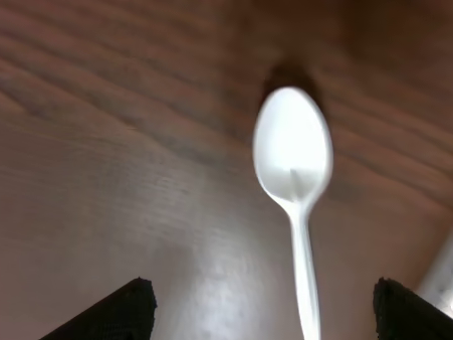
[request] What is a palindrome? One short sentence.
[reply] A palindrome is a word or phrase that reads the same forwards and backwards.
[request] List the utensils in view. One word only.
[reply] Spoon
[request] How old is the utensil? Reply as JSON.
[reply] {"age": null, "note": "can't tell from the photo"}
[request] Compared with the jaws, is the spoon at (295, 191) on the left or the right?
[reply] right
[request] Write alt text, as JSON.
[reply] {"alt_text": "A white spoon on a dark brown wood-grain surface, with black gripper tips at the bottom edge."}
[request] What is the depth gap between the gripper fingertips and the spoon at (295, 191), along the approach direction only in centimetres? Just the number.
[reply] 8.2
